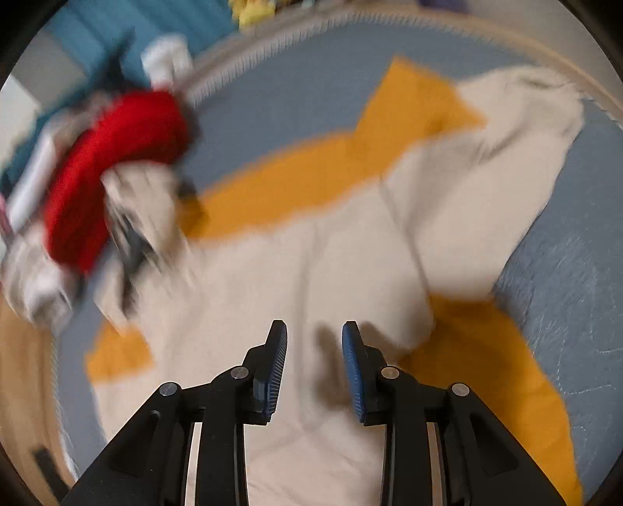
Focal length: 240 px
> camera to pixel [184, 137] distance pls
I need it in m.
0.515
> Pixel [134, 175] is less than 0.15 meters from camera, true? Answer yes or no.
no
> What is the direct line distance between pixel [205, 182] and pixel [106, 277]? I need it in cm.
26.3
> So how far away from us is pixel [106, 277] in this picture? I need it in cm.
32.4
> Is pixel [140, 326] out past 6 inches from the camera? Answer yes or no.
yes
